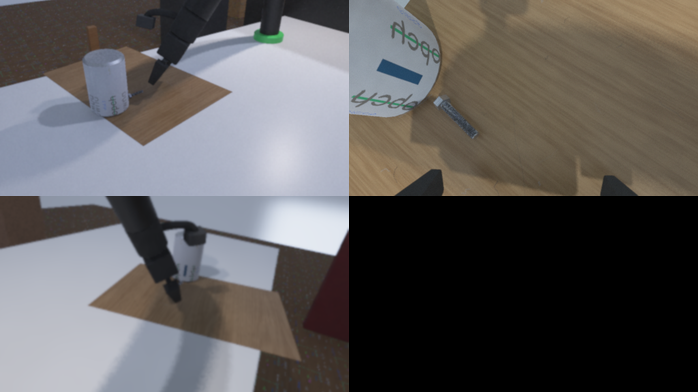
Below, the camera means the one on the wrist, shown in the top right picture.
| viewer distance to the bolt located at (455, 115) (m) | 0.128 |
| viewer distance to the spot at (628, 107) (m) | 0.117 |
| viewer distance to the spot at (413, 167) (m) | 0.134 |
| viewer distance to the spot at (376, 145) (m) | 0.142 |
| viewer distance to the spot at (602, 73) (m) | 0.122 |
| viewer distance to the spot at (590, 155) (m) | 0.116 |
